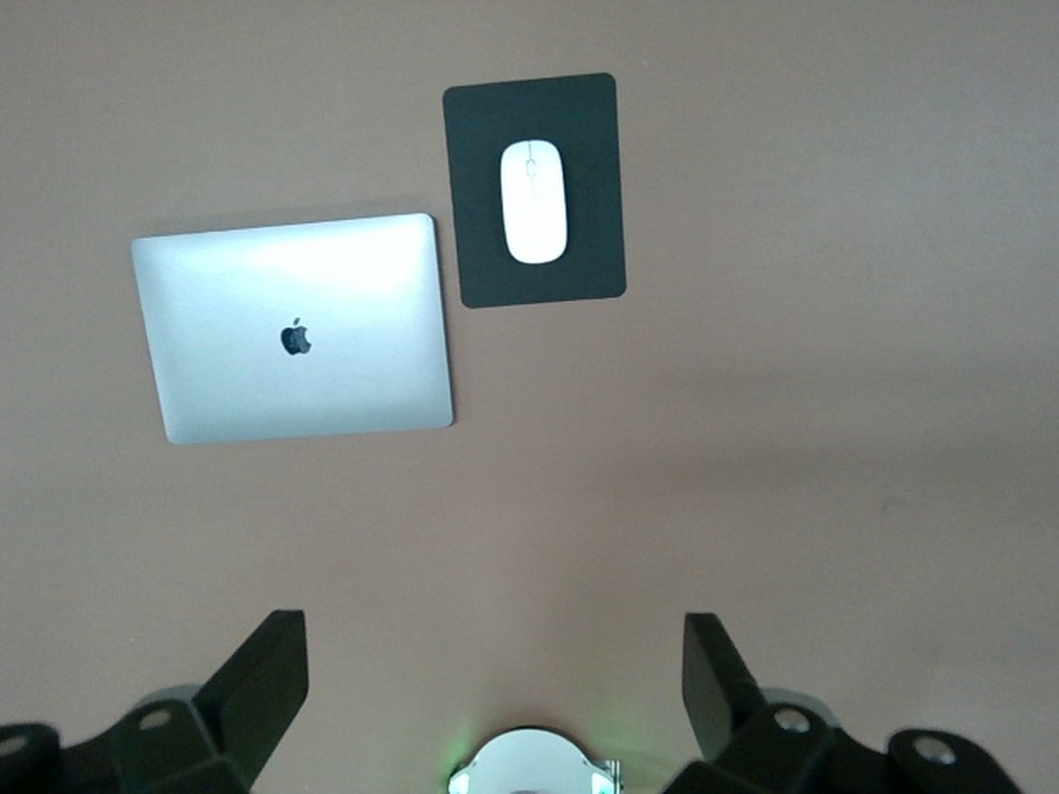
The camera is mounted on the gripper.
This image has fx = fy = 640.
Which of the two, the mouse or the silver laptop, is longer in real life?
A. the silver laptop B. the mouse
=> A
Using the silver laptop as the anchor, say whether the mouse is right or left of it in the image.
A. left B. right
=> B
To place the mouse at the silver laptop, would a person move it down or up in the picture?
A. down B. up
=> A
